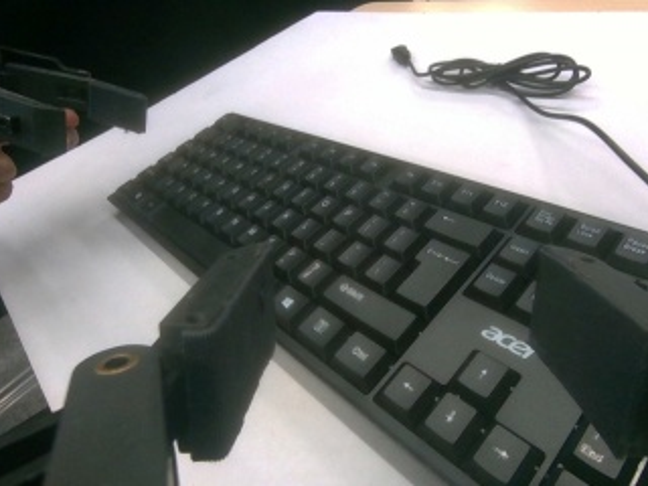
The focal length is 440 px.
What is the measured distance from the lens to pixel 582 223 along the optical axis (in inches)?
7.06

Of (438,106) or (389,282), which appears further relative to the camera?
(438,106)

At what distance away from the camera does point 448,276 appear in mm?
184

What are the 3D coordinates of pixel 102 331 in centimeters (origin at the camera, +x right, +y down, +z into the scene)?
(-12.7, 5.1, 26.5)

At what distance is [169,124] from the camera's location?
479 millimetres

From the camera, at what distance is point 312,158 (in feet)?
0.97

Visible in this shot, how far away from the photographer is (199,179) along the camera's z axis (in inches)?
12.66

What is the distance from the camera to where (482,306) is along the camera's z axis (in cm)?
17.0

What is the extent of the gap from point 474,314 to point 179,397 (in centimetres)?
12.9

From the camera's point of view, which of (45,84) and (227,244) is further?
(45,84)

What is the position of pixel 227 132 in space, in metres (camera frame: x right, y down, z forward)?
(-0.078, -0.091, 0.370)

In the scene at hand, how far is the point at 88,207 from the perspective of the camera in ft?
1.28

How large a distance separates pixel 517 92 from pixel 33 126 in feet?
0.98

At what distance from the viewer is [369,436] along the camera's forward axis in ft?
0.55

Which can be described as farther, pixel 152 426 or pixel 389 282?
pixel 389 282

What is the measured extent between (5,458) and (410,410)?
11.7cm

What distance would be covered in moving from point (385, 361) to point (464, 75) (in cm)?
25.9

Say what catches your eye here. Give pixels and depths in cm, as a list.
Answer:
- arrow keys (452, 395): 14.9 cm
